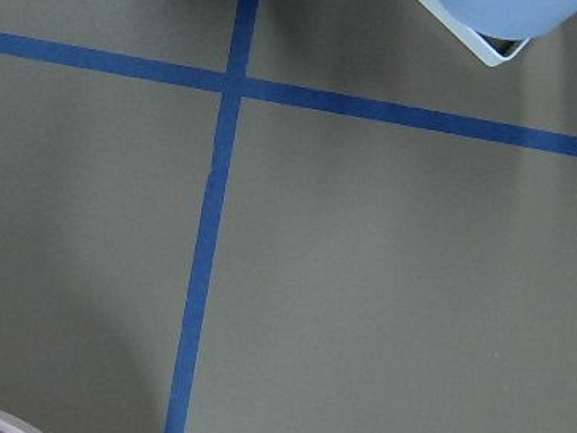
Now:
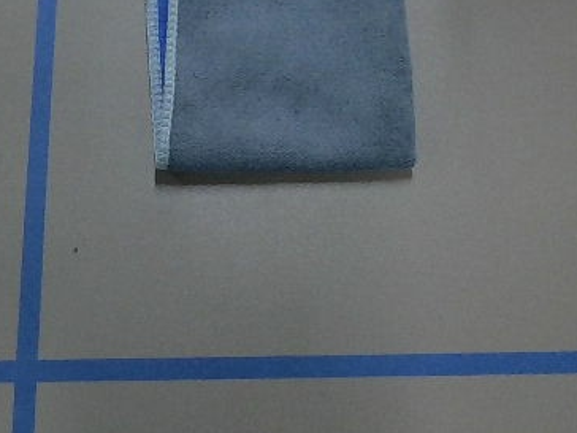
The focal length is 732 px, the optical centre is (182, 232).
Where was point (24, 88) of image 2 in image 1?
out of view
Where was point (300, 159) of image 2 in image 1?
out of view
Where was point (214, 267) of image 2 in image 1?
out of view
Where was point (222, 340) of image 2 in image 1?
out of view
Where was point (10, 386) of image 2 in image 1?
out of view
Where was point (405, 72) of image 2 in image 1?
out of view
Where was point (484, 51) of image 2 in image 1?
out of view
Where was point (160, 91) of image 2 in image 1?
out of view
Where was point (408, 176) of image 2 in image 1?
out of view
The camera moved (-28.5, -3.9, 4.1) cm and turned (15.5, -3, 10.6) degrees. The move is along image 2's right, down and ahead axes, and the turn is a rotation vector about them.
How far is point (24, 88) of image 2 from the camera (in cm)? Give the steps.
Match in image 1: out of view, so can't triangulate
Depth ≈ 38.0 cm
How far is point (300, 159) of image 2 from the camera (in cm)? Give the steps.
Match in image 1: out of view, so can't triangulate
Depth ≈ 36.4 cm
